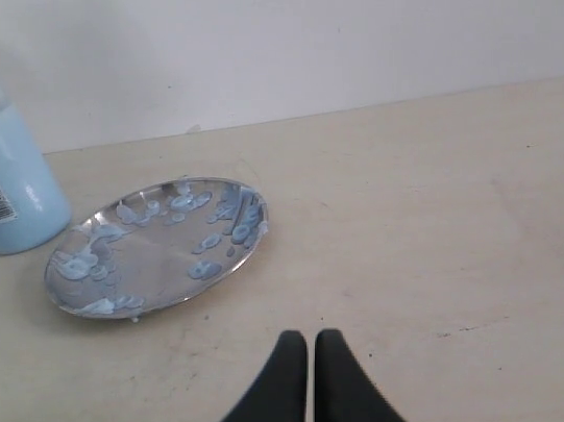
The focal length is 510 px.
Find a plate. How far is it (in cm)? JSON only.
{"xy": [168, 240], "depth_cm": 50.6}
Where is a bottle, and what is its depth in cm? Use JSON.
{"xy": [27, 207], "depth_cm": 52.3}
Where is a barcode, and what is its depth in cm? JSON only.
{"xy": [1, 213], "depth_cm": 51.1}
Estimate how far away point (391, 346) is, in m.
0.35
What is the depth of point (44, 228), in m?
0.54
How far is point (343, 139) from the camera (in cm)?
62.8
